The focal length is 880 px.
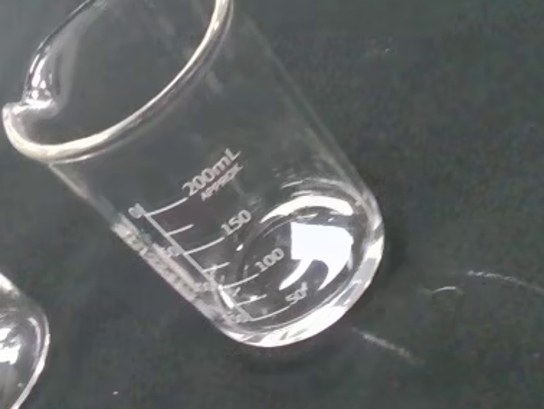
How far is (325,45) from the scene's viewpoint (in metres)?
0.34

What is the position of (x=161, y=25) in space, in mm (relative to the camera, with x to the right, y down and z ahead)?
(-31, -50, 245)

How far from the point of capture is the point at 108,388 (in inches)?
11.34

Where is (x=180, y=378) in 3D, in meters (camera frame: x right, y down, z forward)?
(-0.028, 0.054, 0.274)

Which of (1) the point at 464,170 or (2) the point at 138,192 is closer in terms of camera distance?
(2) the point at 138,192

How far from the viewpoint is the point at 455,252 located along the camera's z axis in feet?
0.82

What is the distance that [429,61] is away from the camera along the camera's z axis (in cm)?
30.6

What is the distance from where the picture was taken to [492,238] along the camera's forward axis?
0.806 feet

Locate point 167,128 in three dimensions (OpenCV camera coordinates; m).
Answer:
(-0.024, -0.017, 0.199)

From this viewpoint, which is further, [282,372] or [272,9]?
[272,9]

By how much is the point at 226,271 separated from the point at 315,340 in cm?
4.0

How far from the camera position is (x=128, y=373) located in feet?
0.94

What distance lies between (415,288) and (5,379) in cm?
15.4

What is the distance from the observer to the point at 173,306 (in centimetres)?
29.6

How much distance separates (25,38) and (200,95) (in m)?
0.33

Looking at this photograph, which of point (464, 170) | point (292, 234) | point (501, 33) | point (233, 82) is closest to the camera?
point (233, 82)

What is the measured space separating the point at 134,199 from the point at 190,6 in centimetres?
5.8

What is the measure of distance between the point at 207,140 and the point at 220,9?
31mm

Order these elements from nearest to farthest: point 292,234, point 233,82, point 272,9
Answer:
point 233,82 → point 292,234 → point 272,9

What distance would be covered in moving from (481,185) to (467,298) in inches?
1.54

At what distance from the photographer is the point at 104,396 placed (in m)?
0.29

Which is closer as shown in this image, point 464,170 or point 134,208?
point 134,208

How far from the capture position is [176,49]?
0.25 m
